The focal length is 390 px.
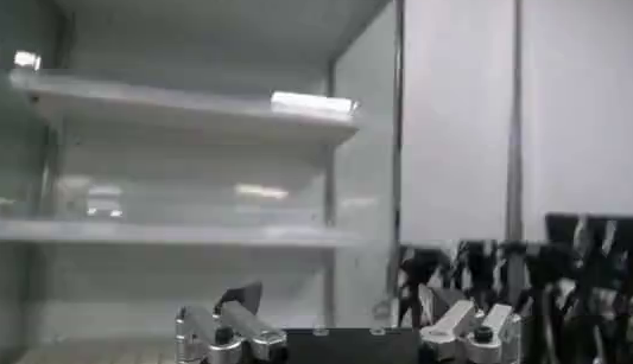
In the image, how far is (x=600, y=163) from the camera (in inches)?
84.10

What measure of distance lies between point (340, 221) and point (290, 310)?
357 mm

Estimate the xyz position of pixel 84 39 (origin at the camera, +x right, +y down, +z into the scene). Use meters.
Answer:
(-0.690, -0.424, 1.168)

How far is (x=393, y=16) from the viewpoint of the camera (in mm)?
1012

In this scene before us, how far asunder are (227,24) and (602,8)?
6.909ft

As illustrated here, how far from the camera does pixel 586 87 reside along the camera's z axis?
2.11 metres

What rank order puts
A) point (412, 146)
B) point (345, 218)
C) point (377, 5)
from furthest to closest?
point (412, 146) → point (345, 218) → point (377, 5)

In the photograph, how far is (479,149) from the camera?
1.85m

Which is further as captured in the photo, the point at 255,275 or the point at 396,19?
the point at 255,275

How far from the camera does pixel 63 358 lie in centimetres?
92.4

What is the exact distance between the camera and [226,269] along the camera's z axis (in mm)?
1281

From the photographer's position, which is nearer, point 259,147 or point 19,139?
point 19,139

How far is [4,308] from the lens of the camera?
0.94 meters

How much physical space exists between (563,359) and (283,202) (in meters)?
1.15

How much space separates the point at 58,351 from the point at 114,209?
1.326 ft

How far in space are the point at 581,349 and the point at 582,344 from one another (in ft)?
0.06

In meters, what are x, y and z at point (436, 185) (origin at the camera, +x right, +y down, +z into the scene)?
(0.540, 0.017, 1.762)

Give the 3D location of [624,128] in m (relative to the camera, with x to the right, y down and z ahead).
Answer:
(1.737, -0.301, 2.205)

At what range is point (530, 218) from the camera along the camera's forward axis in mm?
1965

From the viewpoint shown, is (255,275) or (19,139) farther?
(255,275)

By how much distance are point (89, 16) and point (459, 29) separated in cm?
150.2

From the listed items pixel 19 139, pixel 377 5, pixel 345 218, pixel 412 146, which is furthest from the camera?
pixel 412 146

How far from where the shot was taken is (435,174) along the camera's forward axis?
175.9cm
